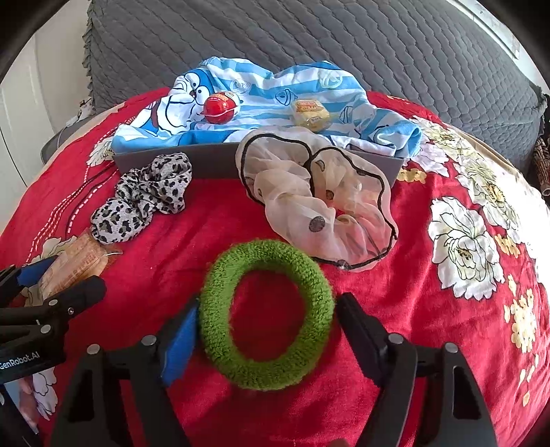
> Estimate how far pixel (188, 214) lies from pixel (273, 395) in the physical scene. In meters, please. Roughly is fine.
About 0.14 meters, straight-line.
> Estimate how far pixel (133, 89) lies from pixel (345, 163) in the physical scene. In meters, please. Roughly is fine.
About 0.74 meters, straight-line.
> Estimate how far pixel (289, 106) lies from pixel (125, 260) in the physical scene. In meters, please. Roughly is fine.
About 0.31 meters, straight-line.
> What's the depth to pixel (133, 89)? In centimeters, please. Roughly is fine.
It's 44 centimeters away.
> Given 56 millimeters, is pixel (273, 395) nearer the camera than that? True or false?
false
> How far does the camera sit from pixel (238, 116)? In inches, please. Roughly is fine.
Close to 11 inches.
